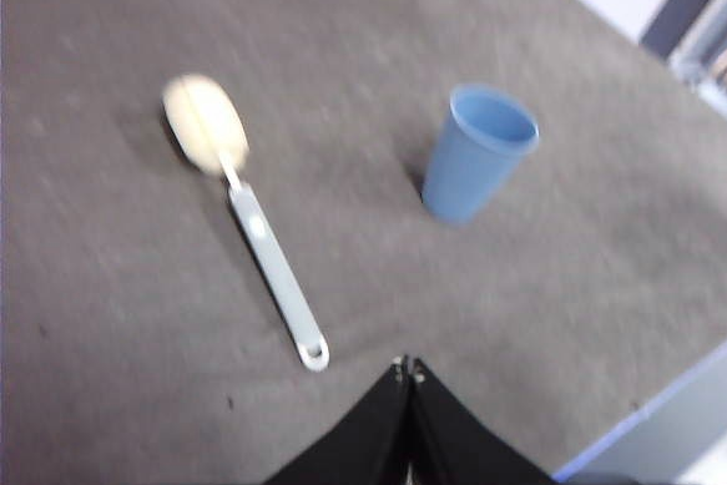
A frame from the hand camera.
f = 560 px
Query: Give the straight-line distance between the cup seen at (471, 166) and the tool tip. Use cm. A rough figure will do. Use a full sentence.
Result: From the fingertips, the distance to the cup seen at (471, 166) comes to 37 cm.
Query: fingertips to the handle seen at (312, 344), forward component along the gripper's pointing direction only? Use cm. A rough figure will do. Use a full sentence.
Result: The axial distance from the jaws to the handle seen at (312, 344) is 24 cm.
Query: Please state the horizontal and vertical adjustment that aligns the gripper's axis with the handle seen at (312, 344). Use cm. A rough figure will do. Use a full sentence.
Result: Aligning the claw with the handle seen at (312, 344) in gripper coordinates takes 7 cm to the left and 12 cm down.
